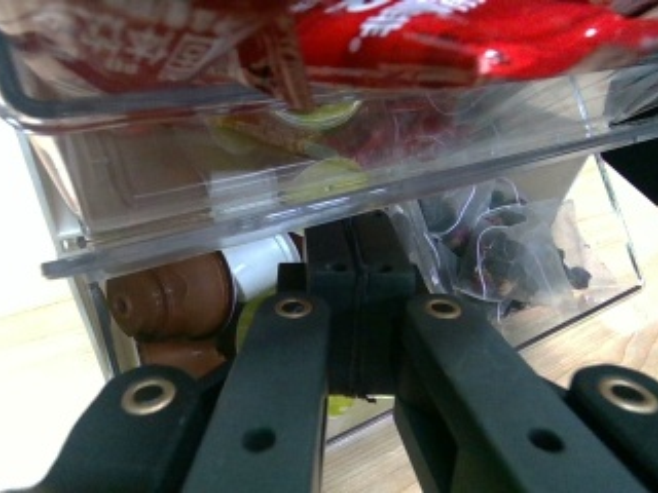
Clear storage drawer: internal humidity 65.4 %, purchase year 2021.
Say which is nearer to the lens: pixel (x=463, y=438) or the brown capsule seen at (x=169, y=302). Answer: pixel (x=463, y=438)
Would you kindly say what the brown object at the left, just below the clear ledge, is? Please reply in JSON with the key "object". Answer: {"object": "capsule"}
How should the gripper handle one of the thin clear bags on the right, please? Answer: Pinch gently to avoid tearing it.
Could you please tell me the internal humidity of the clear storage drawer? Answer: The internal humidity of the clear storage drawer is 65.4 %.
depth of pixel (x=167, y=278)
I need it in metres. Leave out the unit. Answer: 0.165
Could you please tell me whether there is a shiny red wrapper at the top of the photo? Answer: Yes, there is a shiny red wrapper at the top.
